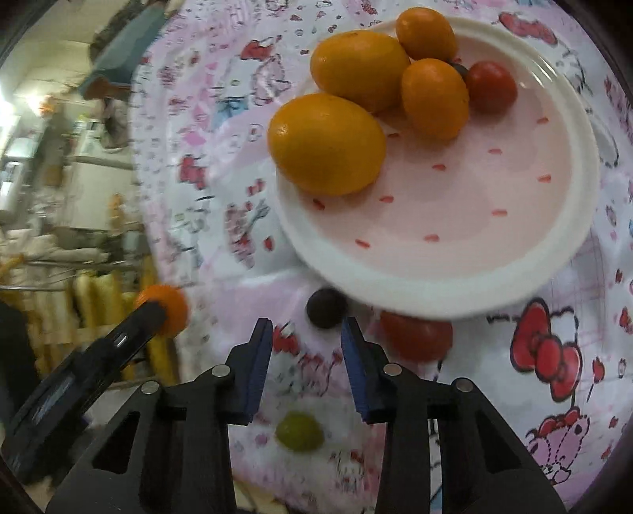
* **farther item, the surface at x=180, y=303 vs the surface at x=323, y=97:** the surface at x=180, y=303
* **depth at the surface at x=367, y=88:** 103 mm
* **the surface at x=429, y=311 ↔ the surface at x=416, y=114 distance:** 92 mm
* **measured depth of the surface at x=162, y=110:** 283 mm
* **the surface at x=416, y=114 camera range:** 94 mm
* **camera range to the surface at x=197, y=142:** 216 mm
